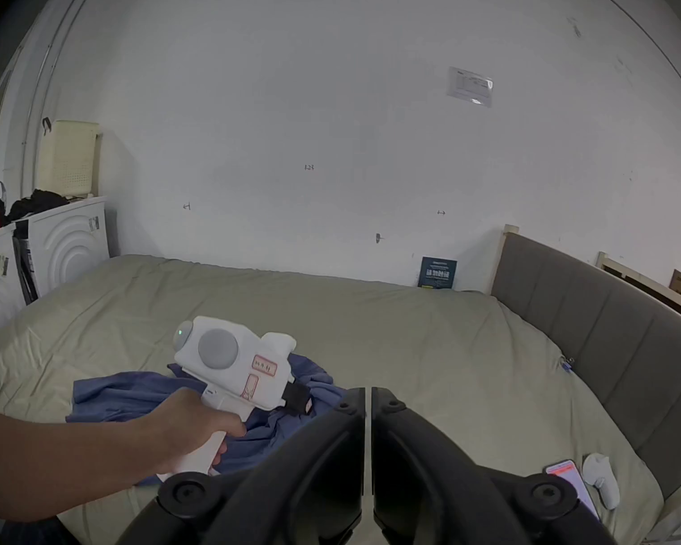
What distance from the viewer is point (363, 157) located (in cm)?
102.7

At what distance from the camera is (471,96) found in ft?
2.90

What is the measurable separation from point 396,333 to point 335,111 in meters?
0.94

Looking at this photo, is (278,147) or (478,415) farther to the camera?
(278,147)

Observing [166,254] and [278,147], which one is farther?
[166,254]

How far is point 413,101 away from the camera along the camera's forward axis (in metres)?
0.93

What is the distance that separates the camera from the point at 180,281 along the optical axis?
2.942 feet

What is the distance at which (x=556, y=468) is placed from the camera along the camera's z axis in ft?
0.80

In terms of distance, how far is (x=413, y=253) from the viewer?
1.14 m

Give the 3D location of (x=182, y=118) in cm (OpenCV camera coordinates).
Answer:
(-83.8, -79.7, 100.8)

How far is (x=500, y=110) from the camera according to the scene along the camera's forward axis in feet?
2.89

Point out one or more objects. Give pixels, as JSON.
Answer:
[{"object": "small white controller", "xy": [601, 479]}]

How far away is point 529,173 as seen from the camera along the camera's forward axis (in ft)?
3.13

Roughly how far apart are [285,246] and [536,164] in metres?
1.30

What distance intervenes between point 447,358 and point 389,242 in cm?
66.1

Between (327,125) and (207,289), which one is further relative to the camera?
(327,125)

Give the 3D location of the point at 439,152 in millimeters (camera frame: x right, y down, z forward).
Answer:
(424, -538, 989)

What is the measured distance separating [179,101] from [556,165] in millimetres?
1986
